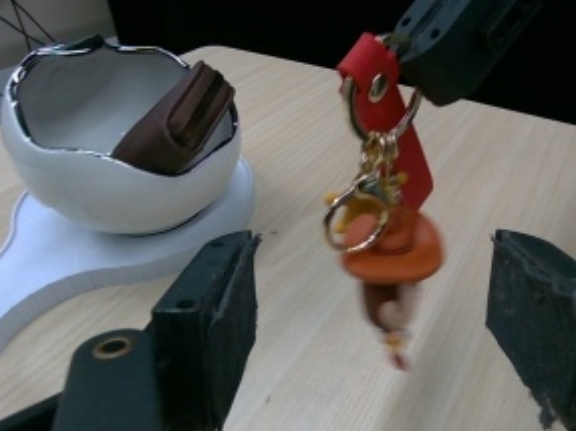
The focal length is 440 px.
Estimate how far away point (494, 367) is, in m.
0.233
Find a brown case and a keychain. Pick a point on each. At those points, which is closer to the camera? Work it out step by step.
Brown case: pixel (162, 148), depth ≈ 22.7 cm
Keychain: pixel (381, 232), depth ≈ 13.8 cm
Comparison: 13.8 < 22.7
Closer: keychain
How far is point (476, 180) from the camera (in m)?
0.372
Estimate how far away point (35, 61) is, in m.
0.246
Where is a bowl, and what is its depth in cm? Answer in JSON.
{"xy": [85, 85], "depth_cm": 28.3}
